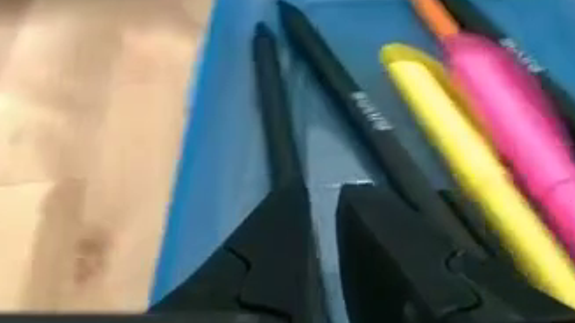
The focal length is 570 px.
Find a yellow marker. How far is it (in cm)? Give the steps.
Pixel: (470, 157)
Edge pixels: (463, 199), (507, 169)
Apparent span = sqrt((507 - 463)**2 + (199 - 169)**2) = 53 px
True span ~ 1.4 cm
Depth = focal length * true span / apparent span = 570 * 1.4 / 53 = 15.1 cm
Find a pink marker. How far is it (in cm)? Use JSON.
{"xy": [540, 141], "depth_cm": 15.6}
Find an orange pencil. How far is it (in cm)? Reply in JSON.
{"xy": [428, 4], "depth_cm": 21.6}
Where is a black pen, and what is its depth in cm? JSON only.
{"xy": [268, 123], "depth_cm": 18.0}
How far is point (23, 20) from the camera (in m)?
0.25
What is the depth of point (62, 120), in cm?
20.3
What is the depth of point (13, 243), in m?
0.17
